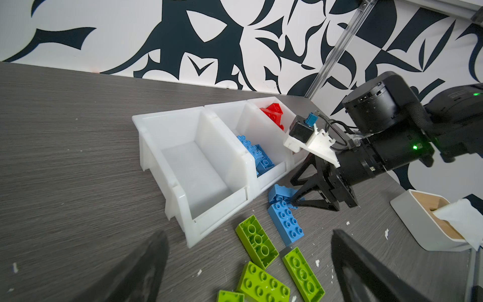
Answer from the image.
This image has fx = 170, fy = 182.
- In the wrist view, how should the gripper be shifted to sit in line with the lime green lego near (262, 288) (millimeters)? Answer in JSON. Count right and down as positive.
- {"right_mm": 20, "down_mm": 158}
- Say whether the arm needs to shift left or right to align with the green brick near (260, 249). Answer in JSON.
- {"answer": "right"}
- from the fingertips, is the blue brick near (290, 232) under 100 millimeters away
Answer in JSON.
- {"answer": false}
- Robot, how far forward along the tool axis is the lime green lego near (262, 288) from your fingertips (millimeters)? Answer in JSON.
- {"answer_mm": 51}
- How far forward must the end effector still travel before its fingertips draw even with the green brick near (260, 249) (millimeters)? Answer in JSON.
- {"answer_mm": 93}
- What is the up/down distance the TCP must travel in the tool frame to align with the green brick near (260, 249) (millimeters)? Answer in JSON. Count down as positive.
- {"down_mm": 149}
